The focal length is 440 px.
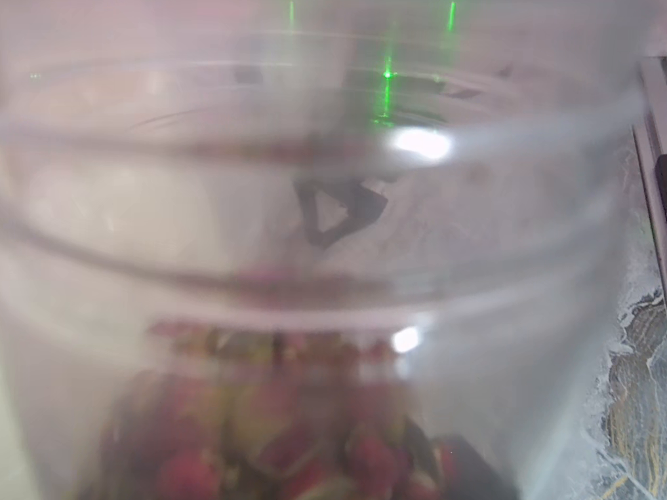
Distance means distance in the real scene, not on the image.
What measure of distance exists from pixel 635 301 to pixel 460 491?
352mm

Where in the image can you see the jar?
(299, 201)

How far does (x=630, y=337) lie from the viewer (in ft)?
1.172

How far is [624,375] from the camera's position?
34.0cm

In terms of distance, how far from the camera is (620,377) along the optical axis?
13.36 inches

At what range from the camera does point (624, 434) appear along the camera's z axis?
0.316 m

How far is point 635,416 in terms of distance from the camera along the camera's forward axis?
1.056ft

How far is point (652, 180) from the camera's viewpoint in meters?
0.457

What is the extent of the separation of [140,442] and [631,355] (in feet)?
1.134

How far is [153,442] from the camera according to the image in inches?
5.50

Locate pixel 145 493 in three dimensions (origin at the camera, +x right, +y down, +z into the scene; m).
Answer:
(-0.048, 0.057, 0.114)

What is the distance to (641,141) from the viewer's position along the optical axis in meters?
0.498

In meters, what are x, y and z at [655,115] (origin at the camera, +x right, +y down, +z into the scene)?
(0.364, -0.147, 0.523)
